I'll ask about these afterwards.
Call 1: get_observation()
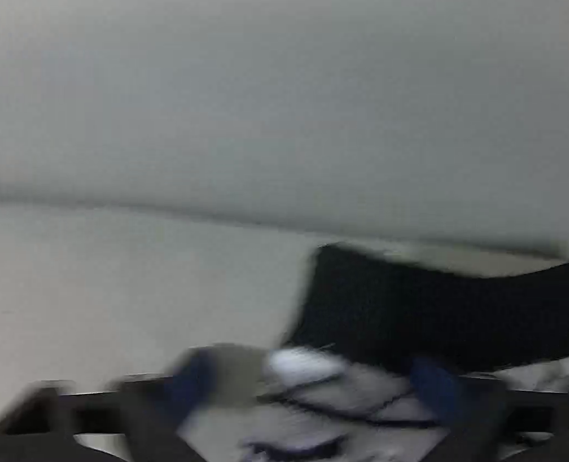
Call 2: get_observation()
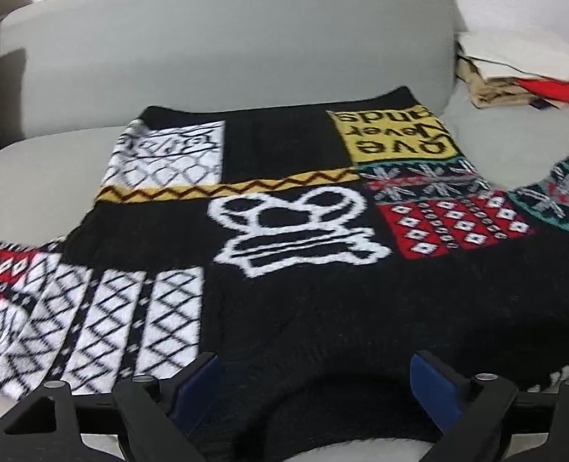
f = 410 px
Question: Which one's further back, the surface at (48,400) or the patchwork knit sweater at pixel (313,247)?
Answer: the patchwork knit sweater at pixel (313,247)

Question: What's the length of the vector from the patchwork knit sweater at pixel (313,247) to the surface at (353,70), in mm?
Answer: approx. 373 millimeters

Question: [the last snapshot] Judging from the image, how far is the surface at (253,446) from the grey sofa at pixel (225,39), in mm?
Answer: approx. 590 millimeters

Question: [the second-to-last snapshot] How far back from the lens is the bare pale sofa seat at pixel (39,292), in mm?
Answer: approx. 200 millimeters

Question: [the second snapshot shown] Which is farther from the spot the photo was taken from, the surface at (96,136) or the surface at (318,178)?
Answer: the surface at (96,136)

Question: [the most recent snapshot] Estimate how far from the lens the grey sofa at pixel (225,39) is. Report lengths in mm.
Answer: approx. 603 millimeters

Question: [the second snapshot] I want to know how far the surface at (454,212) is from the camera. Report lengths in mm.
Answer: approx. 395 millimeters

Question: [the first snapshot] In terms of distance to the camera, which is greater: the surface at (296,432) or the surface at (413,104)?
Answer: the surface at (413,104)

